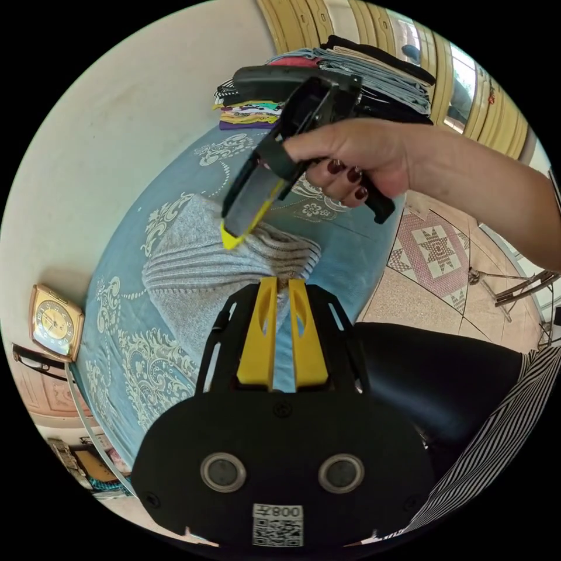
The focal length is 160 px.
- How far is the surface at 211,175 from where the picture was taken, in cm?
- The camera is 46.3 cm from the surface at 211,175.
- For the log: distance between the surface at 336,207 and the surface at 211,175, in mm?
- Around 439 mm, point to point.
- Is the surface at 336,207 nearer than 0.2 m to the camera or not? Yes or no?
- No
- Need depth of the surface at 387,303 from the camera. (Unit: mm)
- Approximately 787 mm.
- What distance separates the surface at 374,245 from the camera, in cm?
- 29.6 cm from the camera.
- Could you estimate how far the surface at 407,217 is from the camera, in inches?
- That's 35.6 in.
